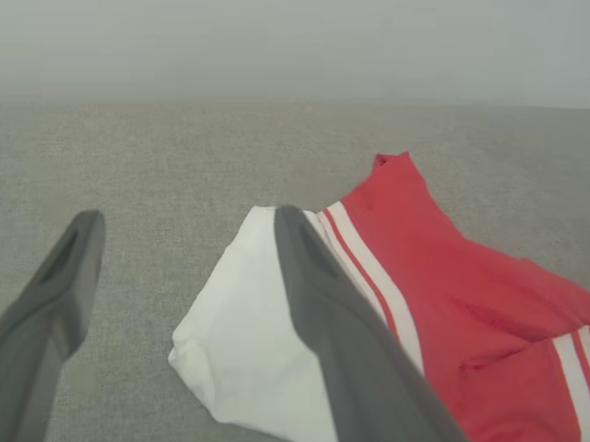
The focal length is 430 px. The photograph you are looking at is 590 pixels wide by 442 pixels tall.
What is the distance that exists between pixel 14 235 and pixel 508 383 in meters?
0.276

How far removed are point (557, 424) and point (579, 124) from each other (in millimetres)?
407

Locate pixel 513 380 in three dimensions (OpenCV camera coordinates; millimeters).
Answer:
(101, 75, 230)

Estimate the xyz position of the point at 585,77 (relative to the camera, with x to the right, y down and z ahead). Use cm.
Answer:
(46.4, -23.4, 76.5)

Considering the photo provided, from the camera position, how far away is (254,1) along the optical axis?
19.50 inches

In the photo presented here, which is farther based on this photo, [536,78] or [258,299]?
[536,78]

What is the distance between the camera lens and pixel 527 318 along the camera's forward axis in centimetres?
25.2

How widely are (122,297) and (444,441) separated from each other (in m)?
0.205

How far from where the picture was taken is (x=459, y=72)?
2.222 feet

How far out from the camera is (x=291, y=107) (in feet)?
1.339

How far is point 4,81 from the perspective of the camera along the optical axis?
0.473 metres

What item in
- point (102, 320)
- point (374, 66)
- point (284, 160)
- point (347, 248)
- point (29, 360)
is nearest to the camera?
point (29, 360)

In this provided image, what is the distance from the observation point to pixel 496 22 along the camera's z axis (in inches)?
24.66

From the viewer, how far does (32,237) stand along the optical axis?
0.238m

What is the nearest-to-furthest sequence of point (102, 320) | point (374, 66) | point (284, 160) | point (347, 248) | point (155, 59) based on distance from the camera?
1. point (102, 320)
2. point (347, 248)
3. point (284, 160)
4. point (155, 59)
5. point (374, 66)

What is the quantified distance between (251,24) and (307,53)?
9.0 cm

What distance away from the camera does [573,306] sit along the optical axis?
0.264m

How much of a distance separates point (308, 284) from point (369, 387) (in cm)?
2.2

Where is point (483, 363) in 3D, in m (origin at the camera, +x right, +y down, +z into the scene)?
(0.091, 0.070, 0.237)

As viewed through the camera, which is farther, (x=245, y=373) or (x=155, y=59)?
(x=155, y=59)

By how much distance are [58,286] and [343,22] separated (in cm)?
55.9

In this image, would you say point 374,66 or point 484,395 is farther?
point 374,66

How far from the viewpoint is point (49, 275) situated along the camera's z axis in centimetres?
7.7
